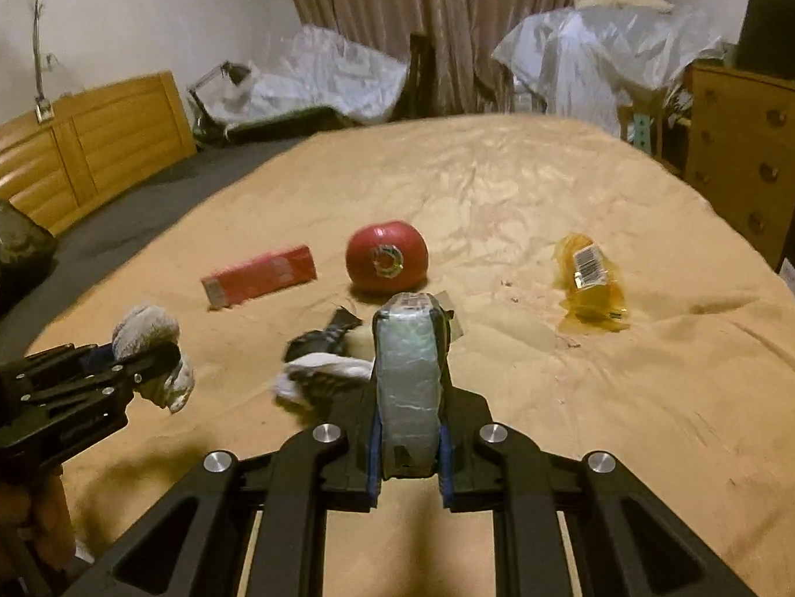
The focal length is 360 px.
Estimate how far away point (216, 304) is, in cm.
33.0
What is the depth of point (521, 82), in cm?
177.2
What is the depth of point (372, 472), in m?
0.07
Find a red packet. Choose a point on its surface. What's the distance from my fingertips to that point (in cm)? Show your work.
Where the fingertips would meet: at (413, 372), depth: about 12.9 cm
Red packet: at (273, 272), depth: about 34.1 cm
Forward = object depth - fingertip depth = 34.1 - 12.9 = 21.2 cm
Right of the fingertips: about -13.9 cm
Down from the fingertips: about -3.8 cm
Straight-line distance = sqrt(forward^2 + right^2 + down^2) = sqrt(21.2^2 + (-13.9)^2 + (-3.8)^2) = 25.6 cm
